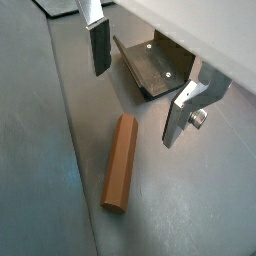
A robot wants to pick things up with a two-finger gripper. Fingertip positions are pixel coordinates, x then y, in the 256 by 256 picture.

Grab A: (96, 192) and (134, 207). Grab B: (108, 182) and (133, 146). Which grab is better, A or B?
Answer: A

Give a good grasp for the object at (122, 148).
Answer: [[103, 159], [140, 168]]

